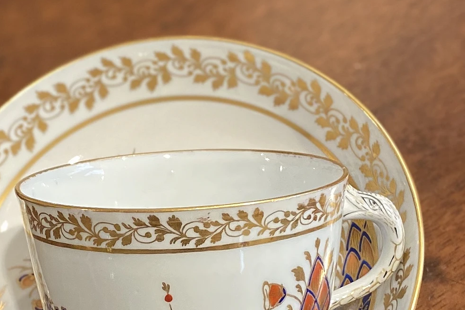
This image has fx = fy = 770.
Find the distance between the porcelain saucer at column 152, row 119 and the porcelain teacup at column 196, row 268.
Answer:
Just about 7.8 cm.
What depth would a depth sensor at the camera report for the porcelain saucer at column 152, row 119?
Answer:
Maybe 24.2 cm.
